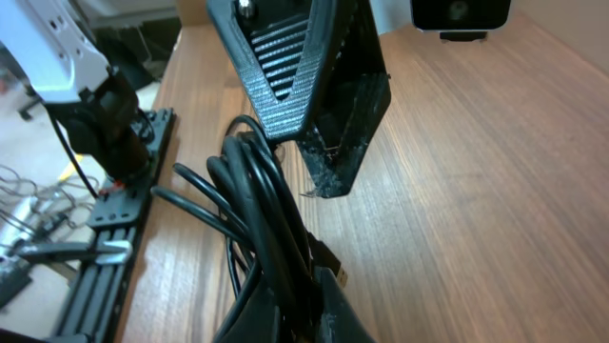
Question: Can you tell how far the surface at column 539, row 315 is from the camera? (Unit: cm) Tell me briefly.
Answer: Somewhere near 29.0 cm.

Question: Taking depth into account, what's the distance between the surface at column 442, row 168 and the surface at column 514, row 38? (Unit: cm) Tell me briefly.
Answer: My estimate is 40.3 cm.

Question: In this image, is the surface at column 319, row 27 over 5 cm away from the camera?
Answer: yes

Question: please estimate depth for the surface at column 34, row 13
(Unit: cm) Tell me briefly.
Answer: Roughly 27.3 cm from the viewpoint.

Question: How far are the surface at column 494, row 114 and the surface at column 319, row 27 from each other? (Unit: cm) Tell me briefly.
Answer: Approximately 46.8 cm.

